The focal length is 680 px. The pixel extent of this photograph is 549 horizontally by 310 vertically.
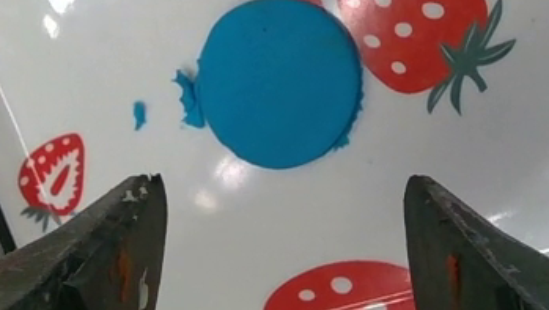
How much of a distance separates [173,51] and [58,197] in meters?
0.09

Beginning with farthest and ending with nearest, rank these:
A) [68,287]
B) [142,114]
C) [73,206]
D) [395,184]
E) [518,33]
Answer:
[73,206], [142,114], [395,184], [518,33], [68,287]

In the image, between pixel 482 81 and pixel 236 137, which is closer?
pixel 482 81

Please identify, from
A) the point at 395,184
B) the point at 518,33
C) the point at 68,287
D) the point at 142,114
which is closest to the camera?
the point at 68,287

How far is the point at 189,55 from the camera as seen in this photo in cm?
26.1

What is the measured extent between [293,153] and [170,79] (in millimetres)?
57

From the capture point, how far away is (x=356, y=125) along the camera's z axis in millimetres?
245

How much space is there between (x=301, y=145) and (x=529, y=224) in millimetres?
84

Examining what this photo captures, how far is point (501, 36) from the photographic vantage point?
22.2 cm

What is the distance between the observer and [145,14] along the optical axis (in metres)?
0.26

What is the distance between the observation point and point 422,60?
232mm

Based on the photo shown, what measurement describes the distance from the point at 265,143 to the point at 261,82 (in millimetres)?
23

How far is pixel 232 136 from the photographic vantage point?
26.0 centimetres

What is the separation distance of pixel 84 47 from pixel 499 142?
0.17 metres

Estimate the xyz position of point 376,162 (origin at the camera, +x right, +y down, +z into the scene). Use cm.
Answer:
(3.7, 0.2, 24.6)

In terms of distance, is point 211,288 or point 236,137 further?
point 211,288

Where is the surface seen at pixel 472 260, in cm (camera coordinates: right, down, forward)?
(2.8, 1.5, 9.6)

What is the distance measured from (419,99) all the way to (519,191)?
4.6 cm

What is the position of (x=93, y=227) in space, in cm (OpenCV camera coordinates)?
(-2.9, 1.1, 11.2)

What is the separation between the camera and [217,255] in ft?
0.91

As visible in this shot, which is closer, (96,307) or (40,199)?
(96,307)

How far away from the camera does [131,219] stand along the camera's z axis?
0.409 ft

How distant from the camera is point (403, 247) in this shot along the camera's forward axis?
0.819 feet
